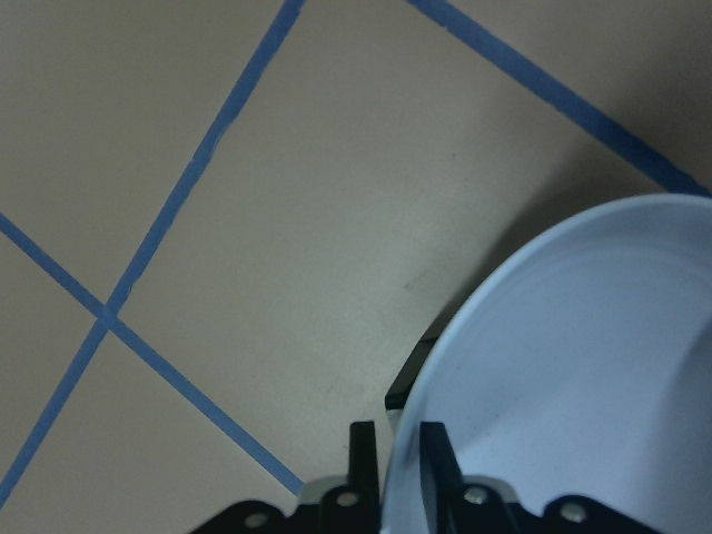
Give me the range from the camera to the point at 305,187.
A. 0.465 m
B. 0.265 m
B. 0.265 m
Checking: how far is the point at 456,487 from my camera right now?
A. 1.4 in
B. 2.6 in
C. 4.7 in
C. 4.7 in
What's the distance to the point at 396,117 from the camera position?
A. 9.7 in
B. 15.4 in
A. 9.7 in
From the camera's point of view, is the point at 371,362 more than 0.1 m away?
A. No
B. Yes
B. Yes
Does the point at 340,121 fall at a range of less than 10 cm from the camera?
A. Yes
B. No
B. No
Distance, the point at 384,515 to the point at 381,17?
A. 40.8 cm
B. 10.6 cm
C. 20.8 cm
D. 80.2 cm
C. 20.8 cm
